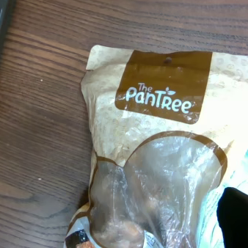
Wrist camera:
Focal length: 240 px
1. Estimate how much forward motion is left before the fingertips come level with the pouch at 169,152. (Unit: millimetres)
88 millimetres
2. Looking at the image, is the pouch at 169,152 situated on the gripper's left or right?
right
